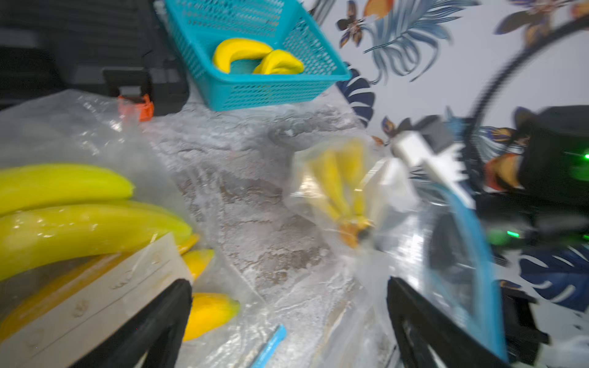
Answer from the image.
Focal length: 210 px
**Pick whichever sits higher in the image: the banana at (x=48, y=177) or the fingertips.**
the banana at (x=48, y=177)

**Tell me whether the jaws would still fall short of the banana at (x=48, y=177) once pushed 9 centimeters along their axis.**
no

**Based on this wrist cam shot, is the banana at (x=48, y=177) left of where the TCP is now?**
yes

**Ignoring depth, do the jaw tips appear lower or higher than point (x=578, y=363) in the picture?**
higher

